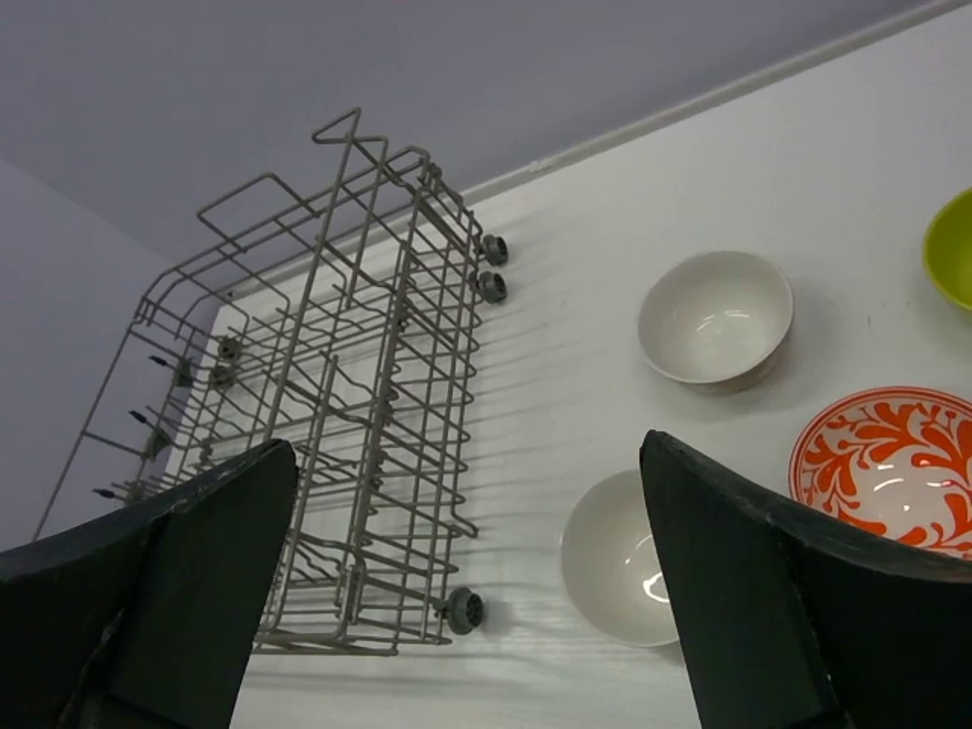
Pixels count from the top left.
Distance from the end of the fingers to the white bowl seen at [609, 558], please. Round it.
33 cm
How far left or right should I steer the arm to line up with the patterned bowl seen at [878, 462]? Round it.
25 cm to the right
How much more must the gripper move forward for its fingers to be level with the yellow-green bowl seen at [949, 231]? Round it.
24 cm
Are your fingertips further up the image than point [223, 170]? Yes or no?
no
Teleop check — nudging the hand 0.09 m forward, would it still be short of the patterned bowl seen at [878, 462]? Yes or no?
yes
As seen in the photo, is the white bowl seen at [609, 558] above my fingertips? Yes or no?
no
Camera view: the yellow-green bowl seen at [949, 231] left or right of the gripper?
right
